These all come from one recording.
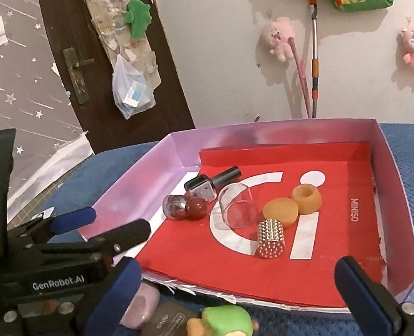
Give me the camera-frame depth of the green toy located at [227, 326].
131 millimetres.
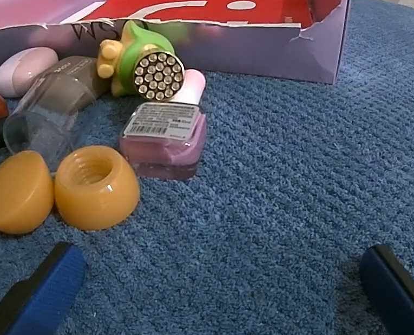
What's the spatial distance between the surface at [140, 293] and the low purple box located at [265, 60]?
164 millimetres.
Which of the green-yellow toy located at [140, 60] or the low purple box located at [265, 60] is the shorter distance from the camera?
The green-yellow toy.
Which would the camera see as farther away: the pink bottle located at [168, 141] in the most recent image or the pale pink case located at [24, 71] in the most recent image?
The pale pink case.
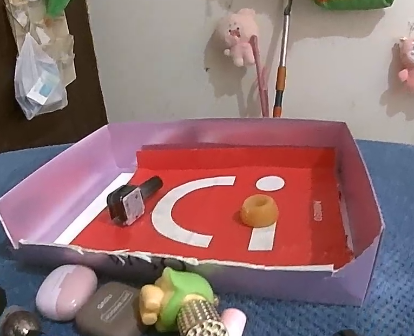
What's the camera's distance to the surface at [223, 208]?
346 millimetres.
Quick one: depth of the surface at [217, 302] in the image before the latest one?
104 millimetres.
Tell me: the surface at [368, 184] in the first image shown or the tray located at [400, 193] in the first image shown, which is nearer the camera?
The tray located at [400, 193] in the first image shown.
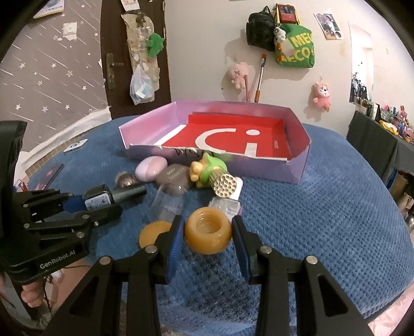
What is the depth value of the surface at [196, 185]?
206 millimetres.
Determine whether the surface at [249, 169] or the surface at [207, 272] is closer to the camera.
The surface at [207, 272].
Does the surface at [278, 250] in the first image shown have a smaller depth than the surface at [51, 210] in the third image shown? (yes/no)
Yes.
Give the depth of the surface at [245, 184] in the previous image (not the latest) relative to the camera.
390 millimetres.
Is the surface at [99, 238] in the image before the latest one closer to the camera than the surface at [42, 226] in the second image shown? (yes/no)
No.
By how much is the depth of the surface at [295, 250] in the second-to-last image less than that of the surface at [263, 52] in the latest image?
681 millimetres.
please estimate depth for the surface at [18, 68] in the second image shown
198 millimetres.
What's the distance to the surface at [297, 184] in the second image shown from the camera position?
142 millimetres.
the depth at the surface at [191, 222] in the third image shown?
327 millimetres.
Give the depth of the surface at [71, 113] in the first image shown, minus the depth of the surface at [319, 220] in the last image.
633 millimetres.
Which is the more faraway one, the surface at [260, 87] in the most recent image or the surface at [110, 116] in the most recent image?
The surface at [260, 87] in the most recent image.
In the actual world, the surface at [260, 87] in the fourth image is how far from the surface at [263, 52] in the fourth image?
337 millimetres.
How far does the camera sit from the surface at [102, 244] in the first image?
135 millimetres.
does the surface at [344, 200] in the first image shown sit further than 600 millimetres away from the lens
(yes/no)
No.
